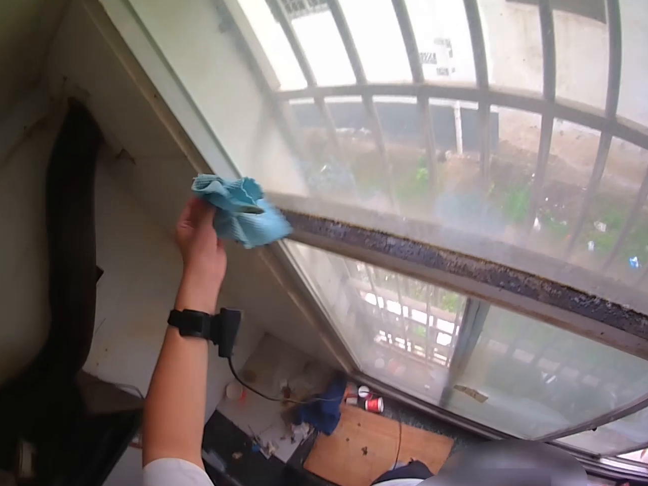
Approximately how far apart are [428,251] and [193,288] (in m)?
0.342

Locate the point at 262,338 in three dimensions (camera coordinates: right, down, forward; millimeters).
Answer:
(-365, 580, 1781)

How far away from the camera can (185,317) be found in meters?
0.371

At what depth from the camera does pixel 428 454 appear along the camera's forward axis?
1.130 metres

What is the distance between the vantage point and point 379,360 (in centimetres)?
142.6

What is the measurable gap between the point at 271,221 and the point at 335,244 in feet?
0.380

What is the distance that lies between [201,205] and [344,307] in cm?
83.4

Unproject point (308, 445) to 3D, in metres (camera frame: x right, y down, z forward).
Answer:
(-0.051, 1.002, 1.295)

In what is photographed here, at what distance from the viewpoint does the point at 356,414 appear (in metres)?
1.340

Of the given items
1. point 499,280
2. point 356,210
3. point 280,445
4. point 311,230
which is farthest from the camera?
point 280,445

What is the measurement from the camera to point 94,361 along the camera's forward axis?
0.926 metres

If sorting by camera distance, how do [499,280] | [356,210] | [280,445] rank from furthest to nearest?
[280,445]
[356,210]
[499,280]

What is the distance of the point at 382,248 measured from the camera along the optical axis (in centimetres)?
47.4

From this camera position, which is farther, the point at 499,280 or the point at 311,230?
the point at 311,230

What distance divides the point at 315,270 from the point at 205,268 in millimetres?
556

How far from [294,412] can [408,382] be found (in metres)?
0.581

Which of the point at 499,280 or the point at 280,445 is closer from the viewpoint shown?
the point at 499,280

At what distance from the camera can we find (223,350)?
0.388 metres

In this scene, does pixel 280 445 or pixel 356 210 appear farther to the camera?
pixel 280 445

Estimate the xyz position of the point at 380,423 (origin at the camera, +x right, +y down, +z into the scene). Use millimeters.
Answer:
(297, 864, 1302)

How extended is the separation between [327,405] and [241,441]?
0.527m

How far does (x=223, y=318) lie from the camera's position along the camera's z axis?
394mm

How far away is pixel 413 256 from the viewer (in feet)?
1.479
